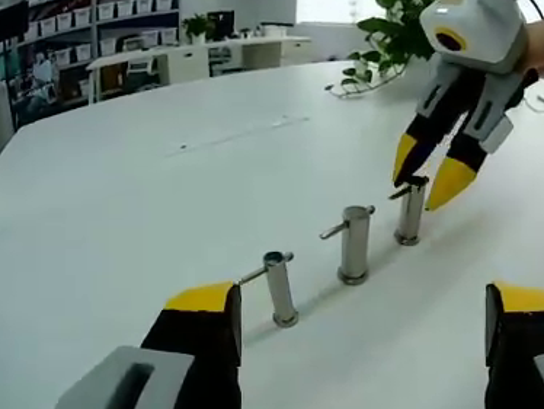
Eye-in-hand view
camera distance: the point at (453, 60) less than the point at (194, 45)? Return a boolean. True
camera distance: the point at (133, 18) less than the point at (137, 141)? Return a boolean. False
camera distance: the point at (492, 150) less than the point at (266, 85)? Return a boolean. True
Measure the point at (492, 150) to the point at (293, 405), straight line. Answer in a sentence. Between the point at (492, 150) and the point at (293, 405), the distance is 0.235 m.
the depth at the point at (293, 405)? Answer in a sentence. The range from the camera to the point at (293, 405) is 0.161 m.
How far would I have to move to get from the point at (137, 141) to the point at (453, 60) in a straight line? Answer in a sentence. The direct distance between the point at (137, 141) and the point at (453, 60) works out to 0.531 m.
Let me check the distance from the point at (194, 45) to the point at (266, 85). Answer in a sentence. Between the point at (194, 45) and the point at (266, 85), the distance is 2.234 m.
